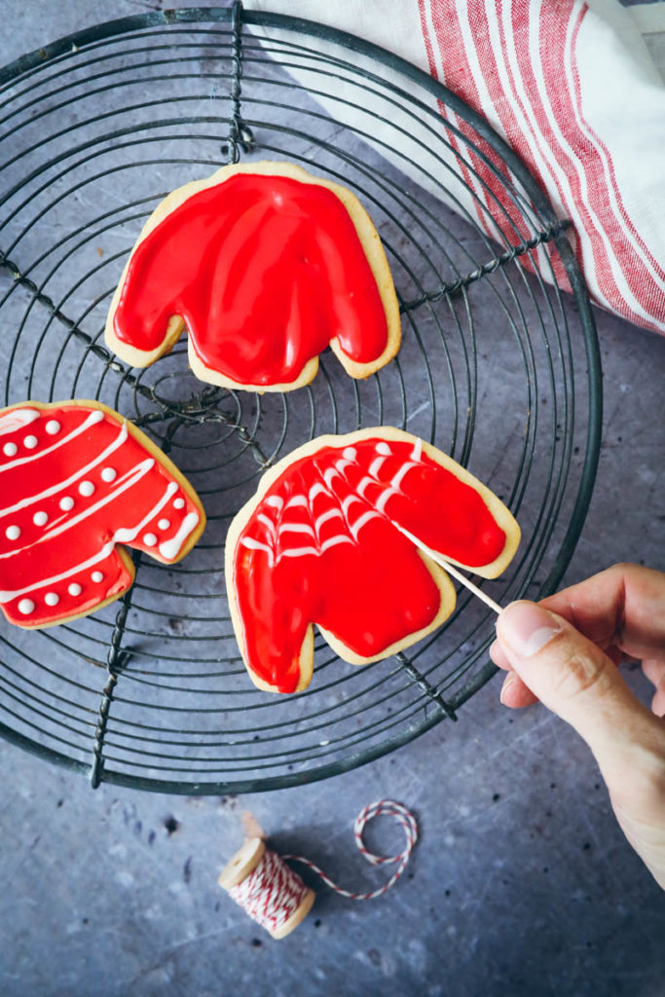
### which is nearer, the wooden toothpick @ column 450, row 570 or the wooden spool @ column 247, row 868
Going with the wooden toothpick.

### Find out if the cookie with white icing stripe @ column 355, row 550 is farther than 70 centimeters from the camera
Nope

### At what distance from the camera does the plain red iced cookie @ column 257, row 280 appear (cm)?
The camera is 31.9 centimeters from the plain red iced cookie @ column 257, row 280.

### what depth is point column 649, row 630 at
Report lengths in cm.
About 32.6 centimeters.

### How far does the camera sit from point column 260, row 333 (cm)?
Close to 32.1 centimeters.

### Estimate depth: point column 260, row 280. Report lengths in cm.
Maybe 32.0 centimeters.

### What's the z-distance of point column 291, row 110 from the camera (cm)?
I'd say 36.4 centimeters.

